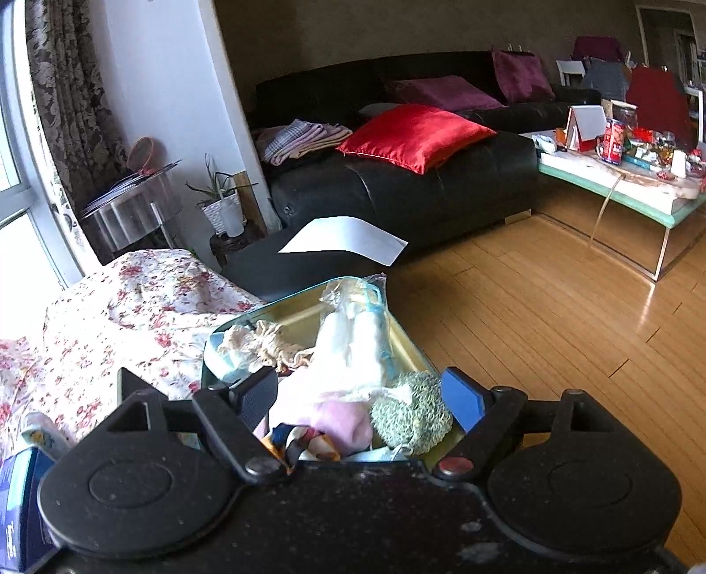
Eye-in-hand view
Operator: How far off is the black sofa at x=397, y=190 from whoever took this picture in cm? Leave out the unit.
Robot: 91.5
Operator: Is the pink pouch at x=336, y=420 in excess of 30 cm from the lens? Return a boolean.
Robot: False
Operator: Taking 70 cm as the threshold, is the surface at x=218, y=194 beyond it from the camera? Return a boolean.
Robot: True
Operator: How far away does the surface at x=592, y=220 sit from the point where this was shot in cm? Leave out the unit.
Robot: 105.8
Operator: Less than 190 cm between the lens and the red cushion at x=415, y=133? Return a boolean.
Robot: True
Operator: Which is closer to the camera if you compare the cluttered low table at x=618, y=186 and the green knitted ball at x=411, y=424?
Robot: green knitted ball
